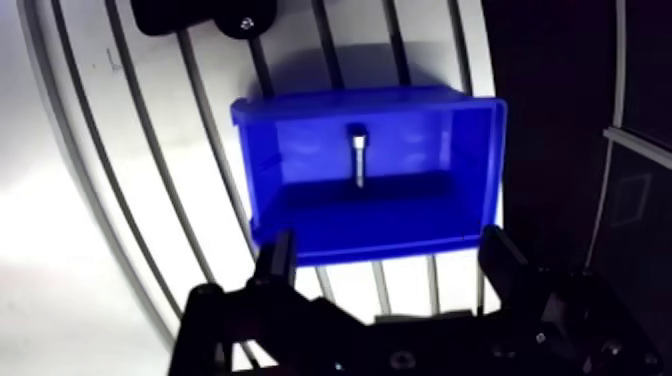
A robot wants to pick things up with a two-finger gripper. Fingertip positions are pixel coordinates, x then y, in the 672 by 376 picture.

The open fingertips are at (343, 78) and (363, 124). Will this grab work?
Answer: Yes

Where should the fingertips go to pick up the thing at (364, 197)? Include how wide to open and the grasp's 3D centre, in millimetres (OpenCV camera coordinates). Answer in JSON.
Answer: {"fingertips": [[374, 118], [389, 80]], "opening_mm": 26, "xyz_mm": [38, -58, 235]}

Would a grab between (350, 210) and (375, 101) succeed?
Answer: No

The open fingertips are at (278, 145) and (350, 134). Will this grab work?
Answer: No

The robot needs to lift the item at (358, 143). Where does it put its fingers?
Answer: [[338, 158], [382, 157]]

